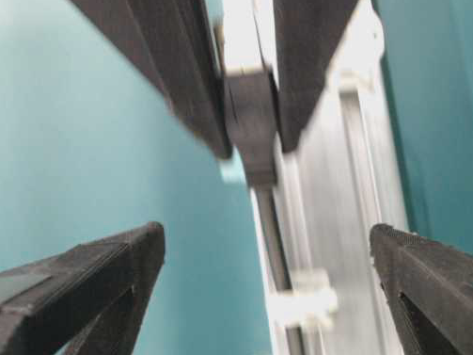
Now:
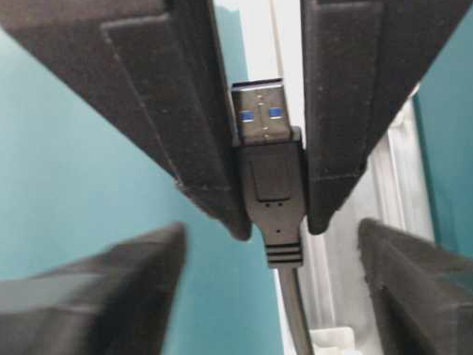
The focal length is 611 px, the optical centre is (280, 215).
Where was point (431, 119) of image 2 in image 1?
[401, 86]
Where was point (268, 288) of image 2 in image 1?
[250, 241]
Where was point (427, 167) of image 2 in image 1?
[397, 130]
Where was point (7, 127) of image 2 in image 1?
[8, 94]
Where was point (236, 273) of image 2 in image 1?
[220, 227]
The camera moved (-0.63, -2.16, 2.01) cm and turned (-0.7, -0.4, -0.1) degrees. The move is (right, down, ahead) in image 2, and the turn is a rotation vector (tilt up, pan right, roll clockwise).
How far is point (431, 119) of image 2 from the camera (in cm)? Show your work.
Match in image 1: (401, 86)
Lens distortion: small
With the camera's turn undone = (401, 86) rotated by (0.7, 0.4, 0.1) degrees = (406, 78)
Parallax in y = 78 − 119 = -41 px
Pixels from centre = 78 − 215 = -137 px
Depth = (focal length × move down − pixels from centre × move ahead) / parallax = (611 × (-2.16) − (-137) × 2.01) / (-41) = (-1319.76 − (-275.37)) / (-41) = -1044.39 / (-41) = 25.5 cm
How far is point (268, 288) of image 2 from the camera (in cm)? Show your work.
Match in image 1: (250, 241)
Lens distortion: small
With the camera's turn undone = (250, 241) rotated by (0.7, 0.4, 0.1) degrees = (254, 233)
Parallax in y = 233 − 288 = -55 px
Pixels from centre = 233 − 215 = 18 px
Depth = (focal length × move down − pixels from centre × move ahead) / parallax = (611 × (-2.16) − 18 × 2.01) / (-55) = (-1319.76 − 36.18) / (-55) = -1355.94 / (-55) = 24.7 cm
